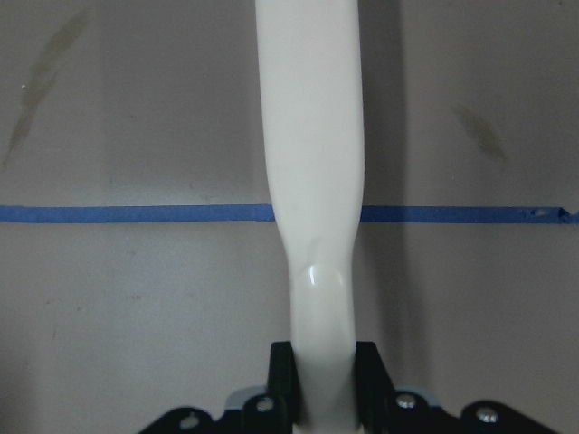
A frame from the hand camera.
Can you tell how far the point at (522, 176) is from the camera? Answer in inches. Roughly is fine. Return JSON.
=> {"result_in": 10}
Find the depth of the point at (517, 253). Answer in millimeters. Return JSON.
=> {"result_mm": 251}
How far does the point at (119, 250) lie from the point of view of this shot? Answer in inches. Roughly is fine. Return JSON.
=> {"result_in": 10}
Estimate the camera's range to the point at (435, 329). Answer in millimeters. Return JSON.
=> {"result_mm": 251}
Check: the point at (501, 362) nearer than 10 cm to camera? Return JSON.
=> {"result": false}
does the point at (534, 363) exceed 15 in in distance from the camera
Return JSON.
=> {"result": false}
